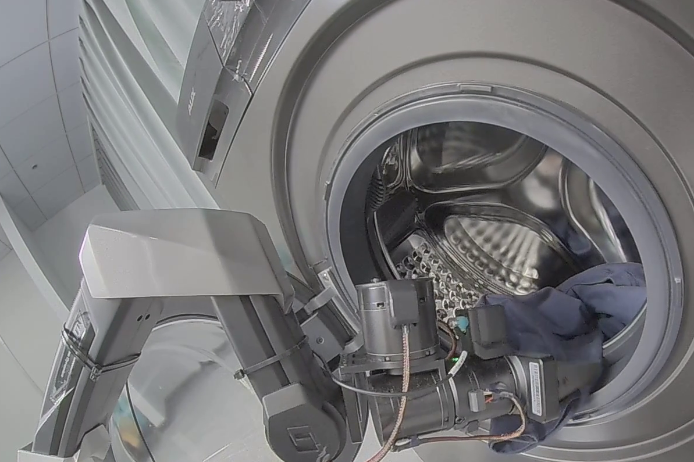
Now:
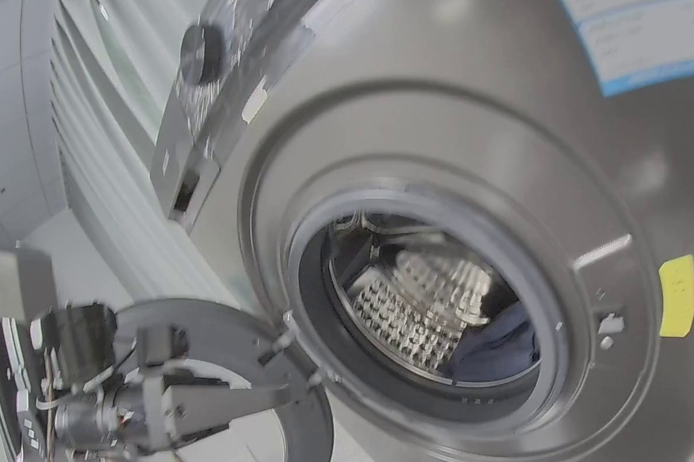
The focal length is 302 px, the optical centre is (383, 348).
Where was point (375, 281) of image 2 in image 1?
[419, 248]
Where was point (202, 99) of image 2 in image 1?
[233, 14]
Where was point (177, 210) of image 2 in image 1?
[203, 157]
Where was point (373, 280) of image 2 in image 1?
[417, 247]
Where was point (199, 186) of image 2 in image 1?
[227, 122]
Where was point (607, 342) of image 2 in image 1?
out of view
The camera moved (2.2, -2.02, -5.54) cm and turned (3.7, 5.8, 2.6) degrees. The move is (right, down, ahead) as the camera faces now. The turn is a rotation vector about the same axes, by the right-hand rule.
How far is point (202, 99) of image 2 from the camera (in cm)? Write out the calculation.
In image 1: (233, 14)
Lens distortion: too large to triangulate
Estimated depth ≈ 20.2 cm
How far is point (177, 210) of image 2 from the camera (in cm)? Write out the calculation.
In image 1: (203, 157)
Lens distortion: too large to triangulate
Estimated depth ≈ 36.1 cm
